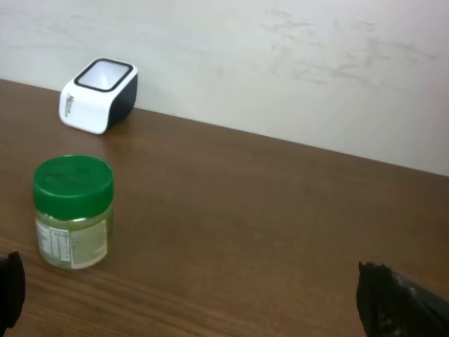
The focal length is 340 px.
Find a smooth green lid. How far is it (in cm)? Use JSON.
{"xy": [73, 180], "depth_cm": 27.7}
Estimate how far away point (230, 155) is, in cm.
53.4
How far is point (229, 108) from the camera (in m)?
0.606
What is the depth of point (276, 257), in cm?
35.0
